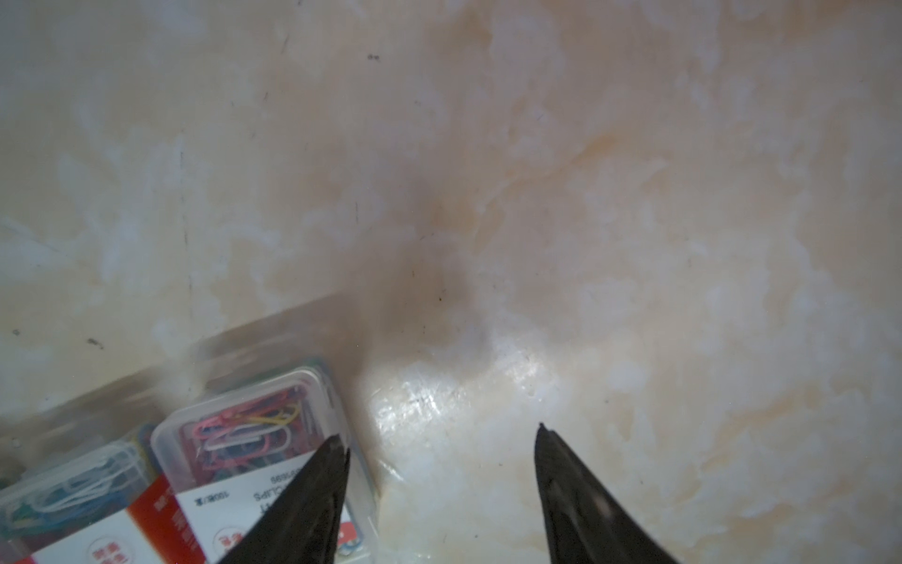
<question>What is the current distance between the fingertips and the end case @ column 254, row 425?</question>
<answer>around 60mm</answer>
